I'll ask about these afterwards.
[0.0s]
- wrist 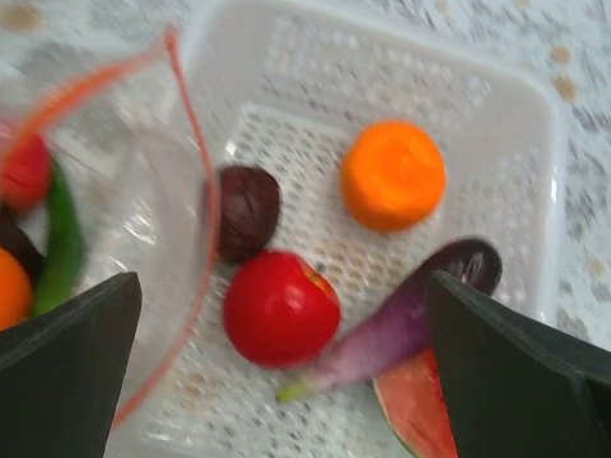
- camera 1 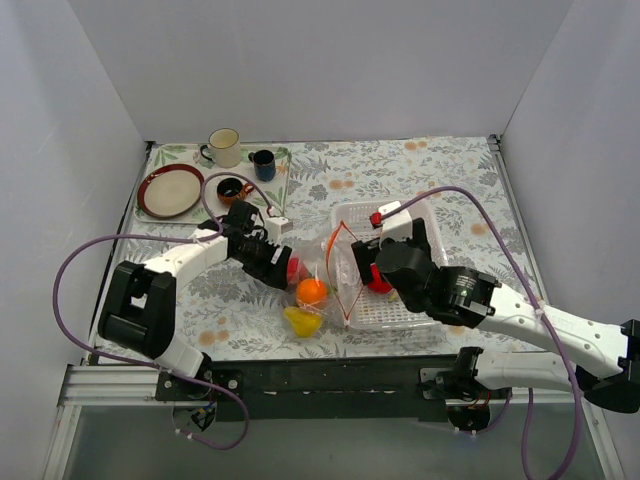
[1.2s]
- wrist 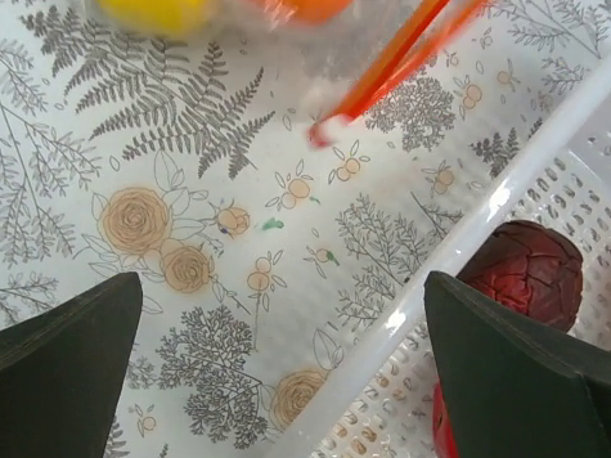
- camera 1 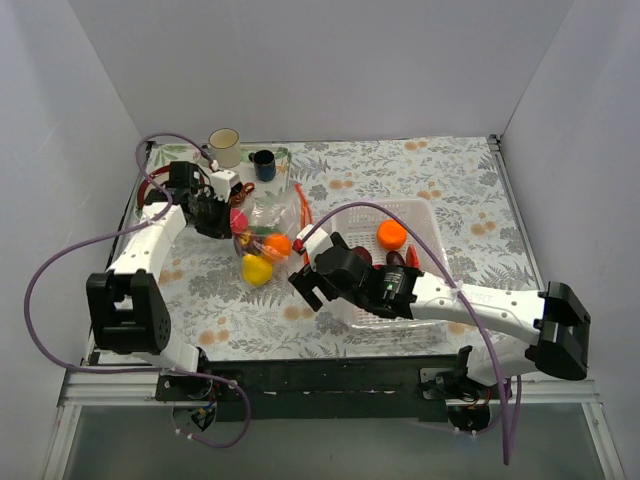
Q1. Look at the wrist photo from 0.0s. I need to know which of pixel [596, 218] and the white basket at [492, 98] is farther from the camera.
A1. pixel [596, 218]

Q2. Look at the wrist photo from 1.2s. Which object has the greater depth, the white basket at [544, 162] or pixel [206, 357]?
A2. pixel [206, 357]

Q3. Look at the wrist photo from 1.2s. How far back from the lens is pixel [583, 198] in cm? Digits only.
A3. 33.3

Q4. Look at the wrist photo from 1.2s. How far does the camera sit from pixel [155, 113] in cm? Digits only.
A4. 29.6

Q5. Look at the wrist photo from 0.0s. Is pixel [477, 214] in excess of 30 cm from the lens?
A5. Yes

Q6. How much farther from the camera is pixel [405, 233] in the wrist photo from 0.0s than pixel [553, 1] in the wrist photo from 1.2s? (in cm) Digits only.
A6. 7.1

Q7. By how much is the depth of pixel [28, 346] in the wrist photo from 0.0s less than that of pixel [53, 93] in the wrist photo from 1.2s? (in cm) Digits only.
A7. 20.0

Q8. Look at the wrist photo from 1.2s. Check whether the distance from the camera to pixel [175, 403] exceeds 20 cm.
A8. Yes

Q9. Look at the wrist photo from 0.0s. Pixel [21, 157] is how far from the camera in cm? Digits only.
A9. 31.9

